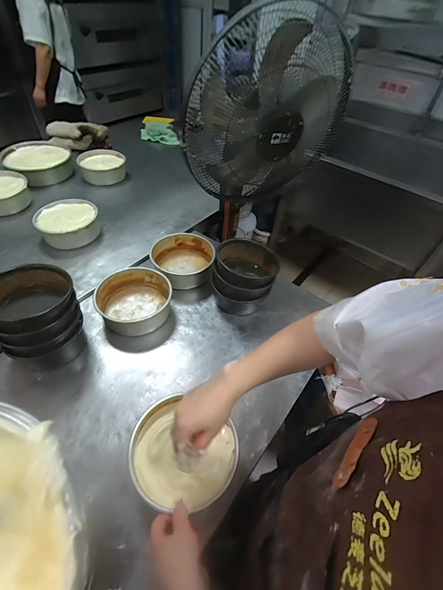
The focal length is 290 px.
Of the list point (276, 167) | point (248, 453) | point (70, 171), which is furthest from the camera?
point (70, 171)

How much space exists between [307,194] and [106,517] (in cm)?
142.7

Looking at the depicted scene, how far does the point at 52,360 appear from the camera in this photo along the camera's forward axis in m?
0.665

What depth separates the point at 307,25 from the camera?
1.972ft

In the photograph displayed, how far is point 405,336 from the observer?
23.7 centimetres

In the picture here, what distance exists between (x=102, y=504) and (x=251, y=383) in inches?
13.56

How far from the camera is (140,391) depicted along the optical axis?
63.4 centimetres

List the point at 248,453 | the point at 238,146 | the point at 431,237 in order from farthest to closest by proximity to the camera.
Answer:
the point at 431,237
the point at 238,146
the point at 248,453

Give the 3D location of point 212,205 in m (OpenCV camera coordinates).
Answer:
(-0.036, -0.341, 1.100)

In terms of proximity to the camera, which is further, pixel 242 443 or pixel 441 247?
pixel 441 247

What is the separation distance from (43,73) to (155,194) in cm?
144.7

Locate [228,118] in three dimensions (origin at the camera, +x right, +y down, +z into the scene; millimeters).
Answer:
(16, -411, 669)

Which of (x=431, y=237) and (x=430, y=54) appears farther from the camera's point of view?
(x=430, y=54)

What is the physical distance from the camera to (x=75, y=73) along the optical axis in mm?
1907

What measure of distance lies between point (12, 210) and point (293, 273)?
177.3 cm

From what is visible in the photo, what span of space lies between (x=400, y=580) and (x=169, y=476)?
0.391 metres

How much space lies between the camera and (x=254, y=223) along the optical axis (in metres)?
1.782

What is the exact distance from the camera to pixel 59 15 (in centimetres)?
171.0

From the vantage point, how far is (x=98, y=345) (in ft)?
2.299

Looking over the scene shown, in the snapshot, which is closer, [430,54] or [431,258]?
[431,258]

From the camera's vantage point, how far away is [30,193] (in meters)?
1.067

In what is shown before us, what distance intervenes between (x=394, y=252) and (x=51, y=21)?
92.26 inches

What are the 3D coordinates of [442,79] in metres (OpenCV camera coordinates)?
(1.354, -1.319, 1.763)
